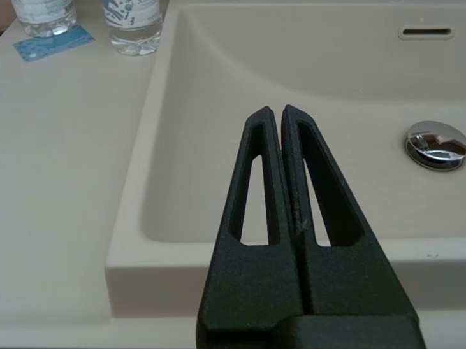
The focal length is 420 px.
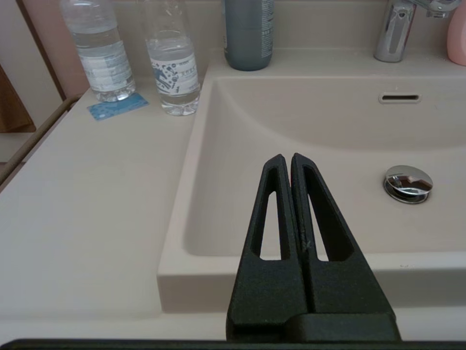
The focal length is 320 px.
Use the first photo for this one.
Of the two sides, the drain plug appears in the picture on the right.
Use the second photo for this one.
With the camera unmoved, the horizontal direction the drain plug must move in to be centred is left.
